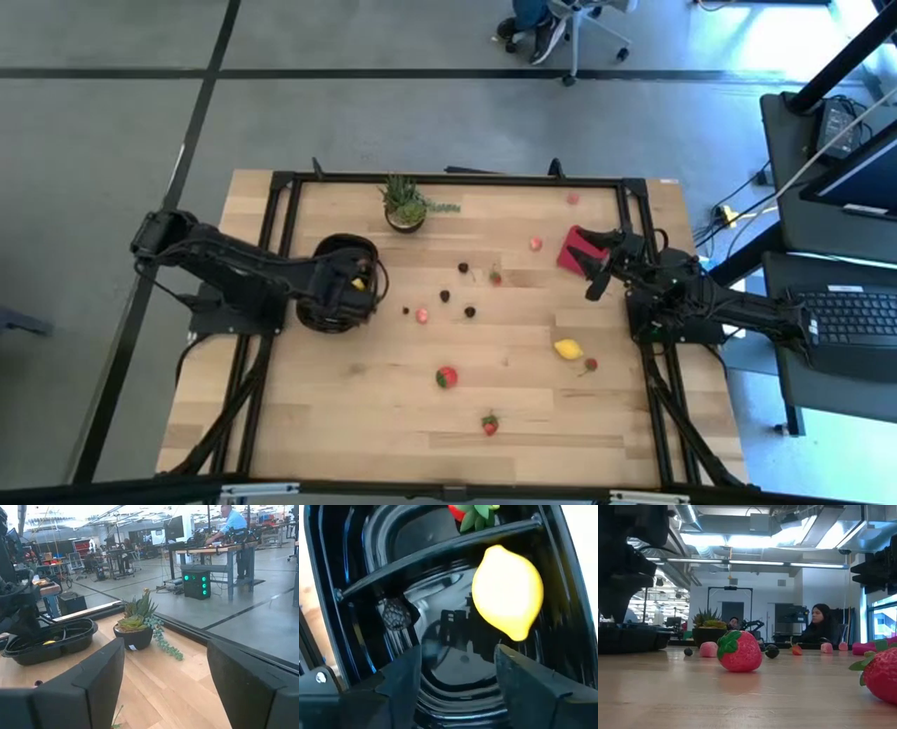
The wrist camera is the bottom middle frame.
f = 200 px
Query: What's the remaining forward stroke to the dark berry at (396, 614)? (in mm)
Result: 59
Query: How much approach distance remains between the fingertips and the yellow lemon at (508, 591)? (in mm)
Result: 19
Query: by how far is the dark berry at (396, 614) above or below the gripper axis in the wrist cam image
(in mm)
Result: up by 2
